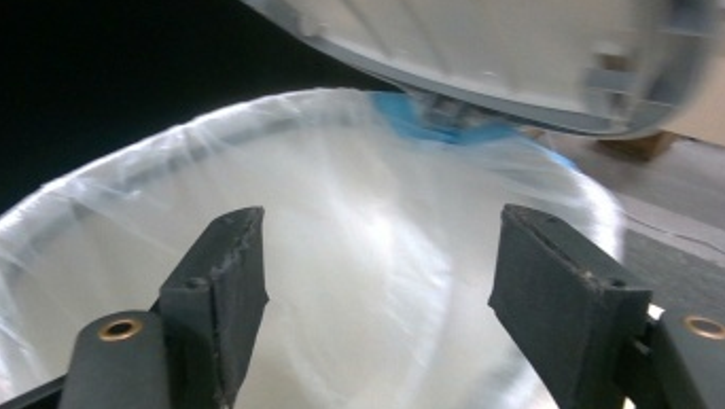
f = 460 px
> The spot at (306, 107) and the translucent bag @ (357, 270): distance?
4 in
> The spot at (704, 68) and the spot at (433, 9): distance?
3 in
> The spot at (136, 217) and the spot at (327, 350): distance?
6 in
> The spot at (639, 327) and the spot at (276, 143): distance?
8 in
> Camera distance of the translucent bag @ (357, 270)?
12 in
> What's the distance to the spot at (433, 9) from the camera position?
6 in
